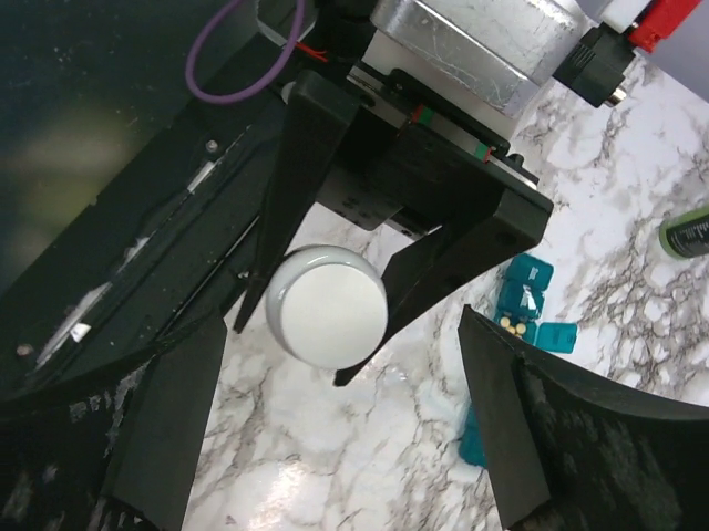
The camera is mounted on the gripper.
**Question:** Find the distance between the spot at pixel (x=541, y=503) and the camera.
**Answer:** The spot at pixel (x=541, y=503) sits about 3.4 in away.

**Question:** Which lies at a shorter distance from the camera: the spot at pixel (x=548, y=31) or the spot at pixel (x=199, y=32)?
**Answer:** It's the spot at pixel (x=548, y=31).

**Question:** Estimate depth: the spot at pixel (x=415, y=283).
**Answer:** I'd estimate 7.1 in.

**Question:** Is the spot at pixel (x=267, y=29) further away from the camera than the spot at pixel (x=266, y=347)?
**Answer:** Yes

